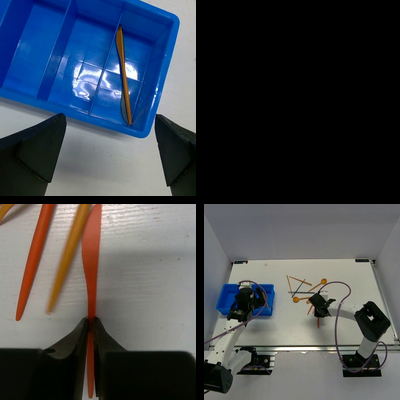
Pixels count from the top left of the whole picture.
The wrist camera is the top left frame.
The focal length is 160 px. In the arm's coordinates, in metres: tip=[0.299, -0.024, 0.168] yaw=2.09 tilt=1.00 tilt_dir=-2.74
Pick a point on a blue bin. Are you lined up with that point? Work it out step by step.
Blue bin: pixel (167, 61)
Spot straight below the gripper: (98, 116)
Gap right in the image ≈ 0.099 m
Gap up in the image ≈ 0.084 m
Image right, in the arm's axes = (cos(yaw), sin(yaw)) = (cos(2.09), sin(2.09)) = (-0.496, 0.868)
Image up, in the arm's axes = (-sin(yaw), cos(yaw)) = (-0.868, -0.496)
Move = gap right * image right + gap up * image up = 0.099 * (-0.496, 0.868) + 0.084 * (-0.868, -0.496) = (-0.122, 0.044) m
New position = tip + move = (0.299, -0.024) + (-0.122, 0.044) = (0.177, 0.020) m
Distance to move = sqrt((-0.122)^2 + 0.044^2) = 0.130 m
Lined up (within 0.02 m)? 0.130 >= 0.02, so no
